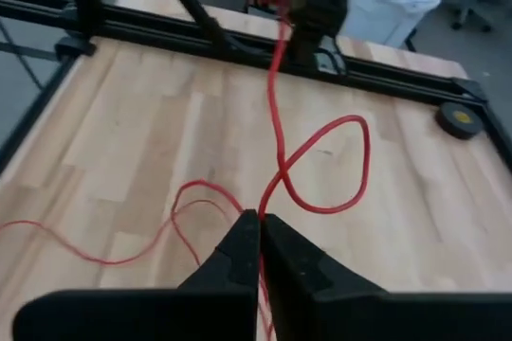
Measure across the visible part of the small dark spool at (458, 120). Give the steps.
True size ≈ 7.4 cm
Edge pixels: (439, 108), (476, 133)
Apparent size = √((476 − 439)² + (133 − 108)²) = 45 px
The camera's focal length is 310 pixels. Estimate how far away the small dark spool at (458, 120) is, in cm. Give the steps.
Depth = focal length × true size ÷ apparent size = 310 × 7.4 ÷ 45 = 51.0 cm
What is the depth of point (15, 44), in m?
1.554
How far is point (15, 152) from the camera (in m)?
0.359
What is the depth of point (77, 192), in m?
0.342
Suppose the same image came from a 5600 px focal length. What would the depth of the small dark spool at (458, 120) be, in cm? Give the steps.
Depth = focal length × true size ÷ apparent size = 5600 × 7.4 ÷ 45 = 920.9 cm
